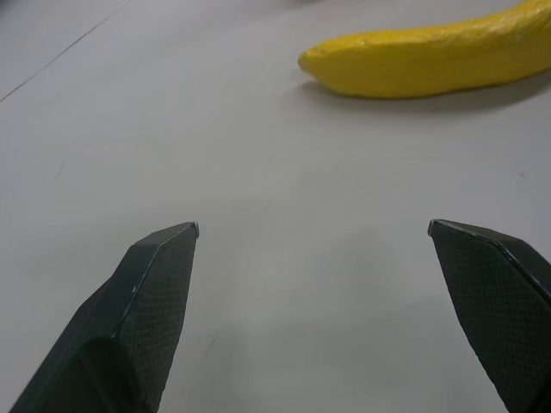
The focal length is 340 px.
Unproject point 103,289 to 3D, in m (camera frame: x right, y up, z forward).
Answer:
(-0.032, -0.015, 0.062)

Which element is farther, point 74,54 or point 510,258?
point 74,54

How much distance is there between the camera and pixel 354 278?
11.7 centimetres

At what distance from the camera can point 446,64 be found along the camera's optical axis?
5.77 inches

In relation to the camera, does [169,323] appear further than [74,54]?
No

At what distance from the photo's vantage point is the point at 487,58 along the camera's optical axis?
0.468 feet

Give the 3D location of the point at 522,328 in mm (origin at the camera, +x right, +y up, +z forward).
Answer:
(47, -23, 64)

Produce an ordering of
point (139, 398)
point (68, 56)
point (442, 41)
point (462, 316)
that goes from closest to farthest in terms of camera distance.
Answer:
point (139, 398)
point (462, 316)
point (442, 41)
point (68, 56)

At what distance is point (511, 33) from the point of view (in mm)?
135

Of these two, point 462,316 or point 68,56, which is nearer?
point 462,316

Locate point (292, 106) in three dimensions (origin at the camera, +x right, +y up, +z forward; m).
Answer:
(0.009, 0.056, 0.186)

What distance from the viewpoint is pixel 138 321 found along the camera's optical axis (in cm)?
6.1

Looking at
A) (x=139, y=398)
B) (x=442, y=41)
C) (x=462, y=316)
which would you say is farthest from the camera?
(x=442, y=41)

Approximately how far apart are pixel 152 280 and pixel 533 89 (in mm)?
185

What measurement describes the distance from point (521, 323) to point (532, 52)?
13.3cm

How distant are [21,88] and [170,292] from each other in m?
0.31

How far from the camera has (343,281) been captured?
0.12 meters

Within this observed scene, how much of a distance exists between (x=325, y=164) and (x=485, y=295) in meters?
0.10

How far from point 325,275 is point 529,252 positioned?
65 mm

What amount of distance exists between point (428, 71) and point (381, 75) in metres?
0.02

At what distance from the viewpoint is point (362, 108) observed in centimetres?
17.3

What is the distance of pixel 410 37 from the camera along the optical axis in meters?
0.14

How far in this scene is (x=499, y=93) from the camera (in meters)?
0.16
